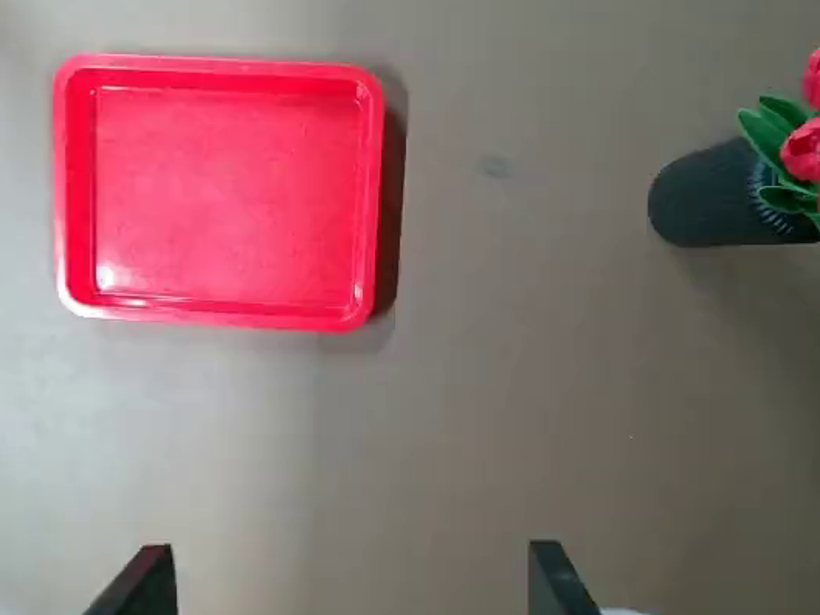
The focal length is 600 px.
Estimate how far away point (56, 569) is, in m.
0.69
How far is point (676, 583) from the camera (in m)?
0.67
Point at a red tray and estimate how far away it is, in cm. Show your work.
Pixel: (217, 192)
Opposite edges: (54, 185), (401, 201)
Apparent size = sqrt((401 - 54)^2 + (201 - 185)^2) = 347 px
Physical size: about 35.4 cm
Distance from the camera = focal length * physical size / apparent size = 600 * 35.4 / 347 = 61.2 cm
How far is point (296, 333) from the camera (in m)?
0.65
